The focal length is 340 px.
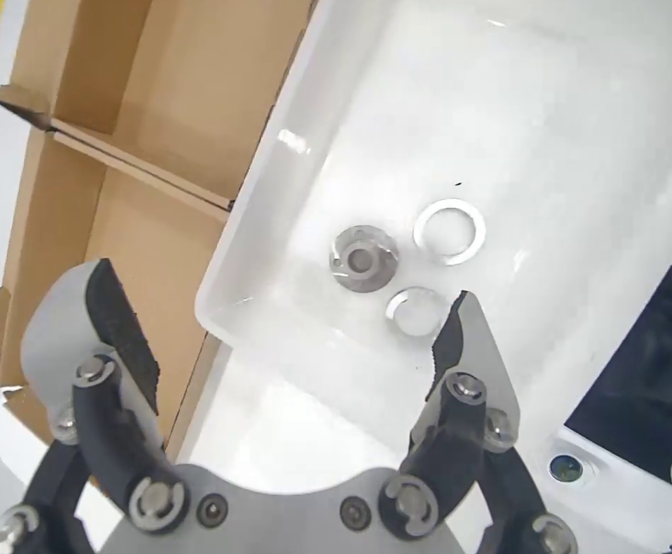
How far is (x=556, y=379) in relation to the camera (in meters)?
0.28

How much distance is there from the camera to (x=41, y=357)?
7.0cm

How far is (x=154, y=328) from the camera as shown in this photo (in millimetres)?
345

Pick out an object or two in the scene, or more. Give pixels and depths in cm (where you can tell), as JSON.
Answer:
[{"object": "small ring", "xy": [415, 311]}, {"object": "large ring", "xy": [449, 232]}, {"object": "white tray", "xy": [296, 106], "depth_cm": 20.6}, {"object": "metal flange", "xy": [363, 259], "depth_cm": 27.4}]

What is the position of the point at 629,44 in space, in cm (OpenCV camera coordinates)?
(20.4, -16.0, 24.0)

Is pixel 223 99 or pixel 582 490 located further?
pixel 582 490

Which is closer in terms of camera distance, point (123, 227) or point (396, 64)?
point (396, 64)

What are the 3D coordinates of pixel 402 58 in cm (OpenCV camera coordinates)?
(5.2, -17.0, 26.7)

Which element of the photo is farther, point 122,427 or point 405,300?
point 405,300

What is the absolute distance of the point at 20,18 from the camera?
1.18 m

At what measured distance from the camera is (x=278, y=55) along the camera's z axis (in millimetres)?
286

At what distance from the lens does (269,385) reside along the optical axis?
0.33 meters

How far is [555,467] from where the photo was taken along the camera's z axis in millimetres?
598

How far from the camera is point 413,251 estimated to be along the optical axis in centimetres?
28.4

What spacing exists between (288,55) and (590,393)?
73.3 cm

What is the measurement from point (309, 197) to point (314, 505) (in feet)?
0.85

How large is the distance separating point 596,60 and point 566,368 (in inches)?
8.73

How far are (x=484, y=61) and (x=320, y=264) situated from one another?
0.645 feet
